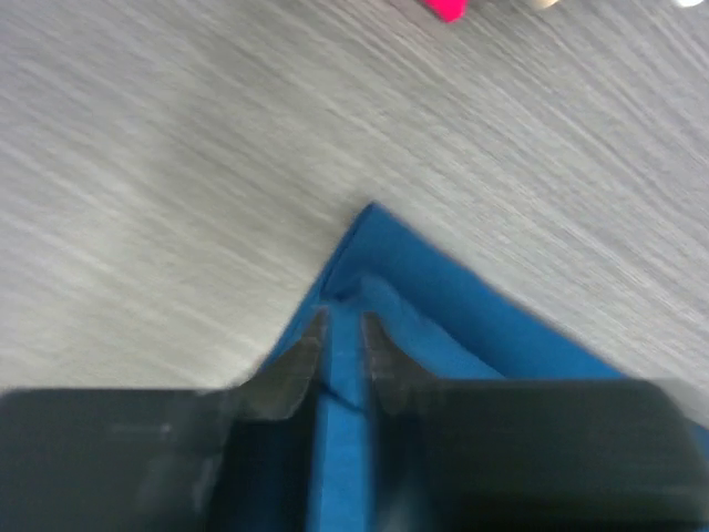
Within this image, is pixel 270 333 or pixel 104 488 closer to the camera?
pixel 104 488

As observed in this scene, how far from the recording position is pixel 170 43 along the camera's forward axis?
0.19 m

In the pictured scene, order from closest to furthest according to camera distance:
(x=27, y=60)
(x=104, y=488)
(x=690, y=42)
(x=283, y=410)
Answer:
(x=104, y=488), (x=283, y=410), (x=27, y=60), (x=690, y=42)

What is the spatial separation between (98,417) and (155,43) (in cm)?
20.5

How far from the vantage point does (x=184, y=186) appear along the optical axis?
0.20m

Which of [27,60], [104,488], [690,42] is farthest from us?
[690,42]

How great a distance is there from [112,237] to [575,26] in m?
0.25

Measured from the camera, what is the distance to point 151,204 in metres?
0.20

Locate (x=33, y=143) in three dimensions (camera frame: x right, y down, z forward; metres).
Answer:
(-0.142, -0.055, 0.190)

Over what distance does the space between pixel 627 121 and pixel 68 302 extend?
305 mm

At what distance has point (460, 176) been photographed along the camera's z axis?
0.23 m

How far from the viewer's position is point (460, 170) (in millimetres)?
226

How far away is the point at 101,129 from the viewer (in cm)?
19.3

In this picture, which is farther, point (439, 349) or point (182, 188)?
point (439, 349)

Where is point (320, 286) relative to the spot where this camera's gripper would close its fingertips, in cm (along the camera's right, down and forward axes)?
(-1.5, -0.9, 7.6)

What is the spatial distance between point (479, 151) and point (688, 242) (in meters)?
0.15

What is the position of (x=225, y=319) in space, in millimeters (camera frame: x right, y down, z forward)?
(-66, 26, 220)

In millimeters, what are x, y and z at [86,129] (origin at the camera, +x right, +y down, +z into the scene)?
(-120, -62, 192)

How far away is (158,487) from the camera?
29mm

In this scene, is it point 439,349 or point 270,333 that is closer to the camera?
point 270,333

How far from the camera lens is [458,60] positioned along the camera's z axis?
215 millimetres

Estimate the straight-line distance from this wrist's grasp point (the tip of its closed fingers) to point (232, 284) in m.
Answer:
0.09

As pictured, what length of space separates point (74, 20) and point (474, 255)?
21.6 centimetres

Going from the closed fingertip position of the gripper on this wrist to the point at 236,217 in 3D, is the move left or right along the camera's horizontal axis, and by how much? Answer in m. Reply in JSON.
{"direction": "left", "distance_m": 0.054}

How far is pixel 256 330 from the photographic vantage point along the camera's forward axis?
0.22m

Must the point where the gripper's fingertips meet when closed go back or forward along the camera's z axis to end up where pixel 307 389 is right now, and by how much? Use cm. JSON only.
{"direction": "back", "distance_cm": 6.7}

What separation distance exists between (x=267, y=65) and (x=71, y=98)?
0.09m
